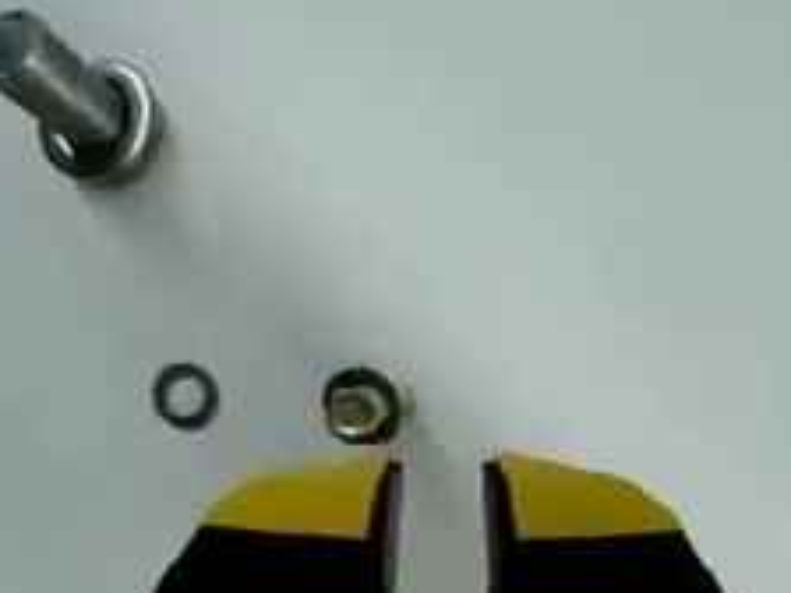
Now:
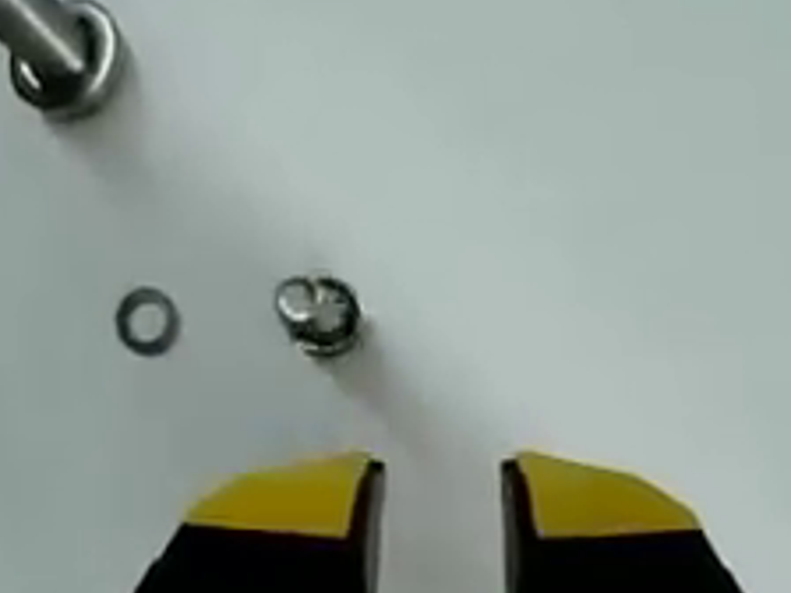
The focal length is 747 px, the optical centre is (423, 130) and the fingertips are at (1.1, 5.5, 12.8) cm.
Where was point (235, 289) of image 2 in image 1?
[276, 365]
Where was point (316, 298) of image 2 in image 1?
[366, 407]
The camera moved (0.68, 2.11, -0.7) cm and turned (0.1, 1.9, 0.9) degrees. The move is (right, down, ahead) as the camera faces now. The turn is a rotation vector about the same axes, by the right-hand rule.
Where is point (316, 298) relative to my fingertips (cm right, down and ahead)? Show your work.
Match in image 1: (366, 407)
Lens distortion: too large to triangulate
Estimated depth ≈ 13.9 cm
Right of the camera = (x − centre x) × depth / focal length = (316 − 423) × 13.9 / 747 = -2.0 cm
Down from the camera = (y − centre y) × depth / focal length = (298 − 130) × 13.9 / 747 = 3.1 cm
Offset = (right, down, depth) − fingertips = (-2.0, 3.1, 13.9) − (1.1, 5.5, 12.8) = (-3.1, -2.4, 1.1) cm
Is that point where the fingertips would close? no
